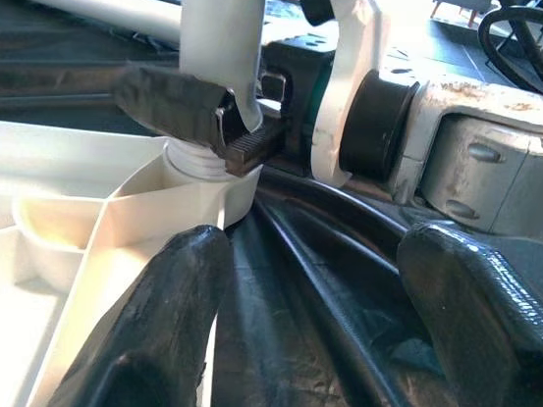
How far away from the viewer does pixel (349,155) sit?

The distance from the camera to pixel (349,155) is 15.5 cm.

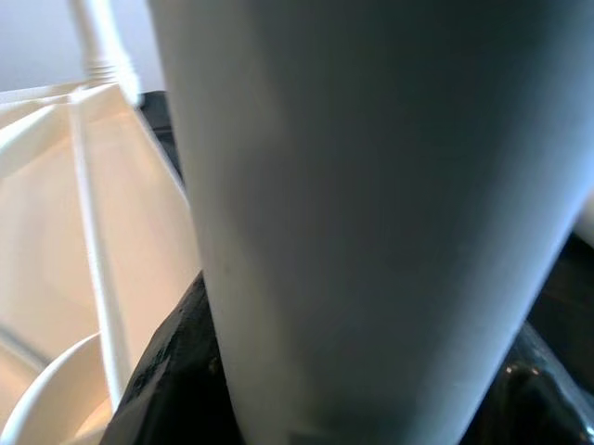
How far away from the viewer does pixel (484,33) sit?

The distance from the camera to pixel (484,33) is 3.7 cm.

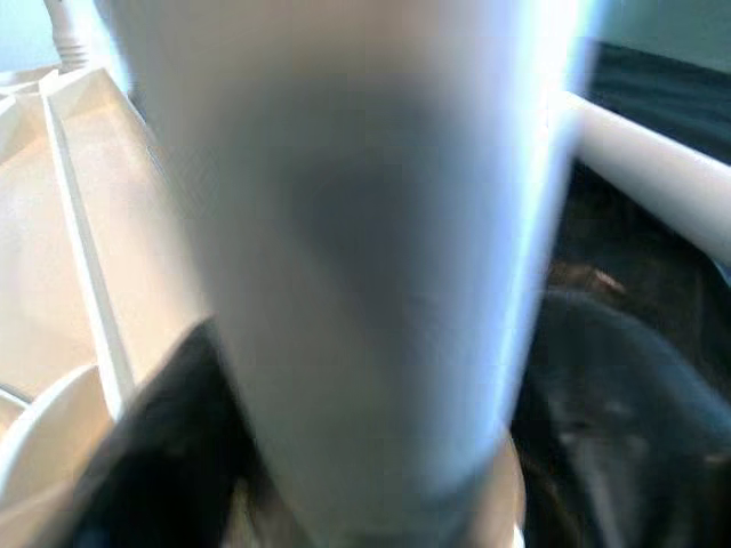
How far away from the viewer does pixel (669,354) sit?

The distance from the camera to pixel (669,354) is 6.0 cm.

